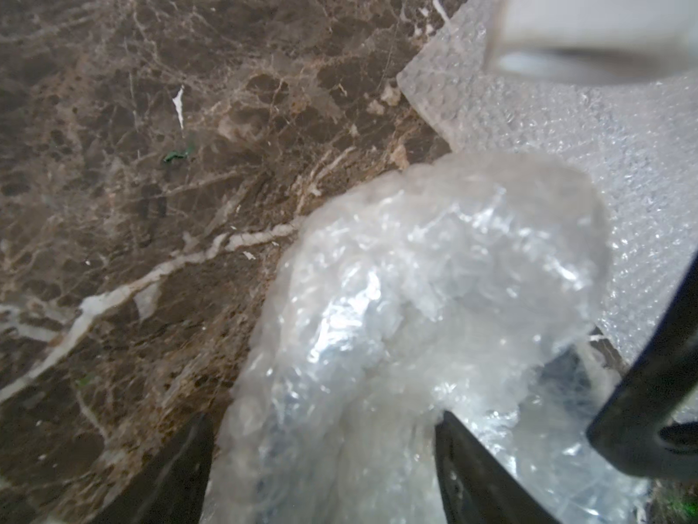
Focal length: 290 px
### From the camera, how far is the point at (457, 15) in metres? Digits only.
0.191

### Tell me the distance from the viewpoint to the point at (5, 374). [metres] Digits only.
0.085

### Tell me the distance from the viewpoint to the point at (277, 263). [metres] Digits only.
0.128

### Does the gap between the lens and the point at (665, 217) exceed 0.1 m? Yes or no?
Yes

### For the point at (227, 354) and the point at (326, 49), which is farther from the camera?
point at (326, 49)

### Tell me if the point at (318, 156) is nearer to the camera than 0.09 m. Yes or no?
No

